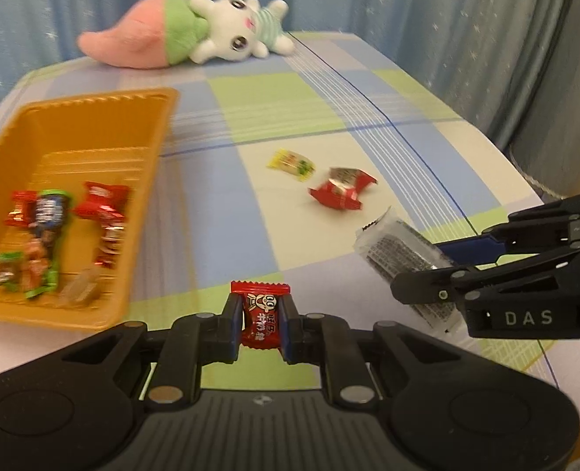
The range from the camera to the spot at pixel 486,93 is 1.051 meters.
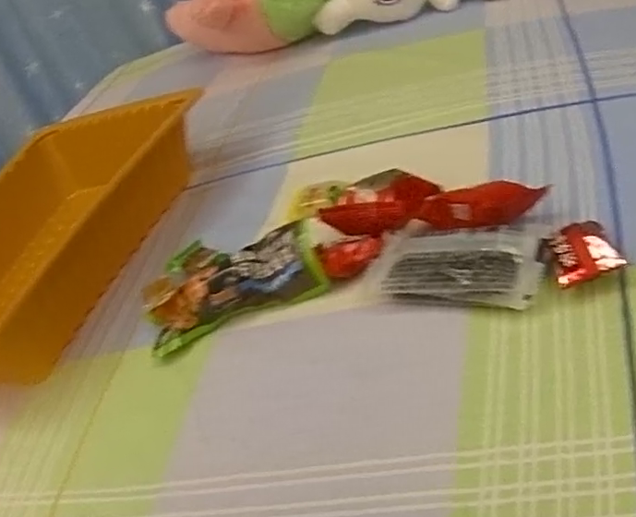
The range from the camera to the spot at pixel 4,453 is 0.392 meters.
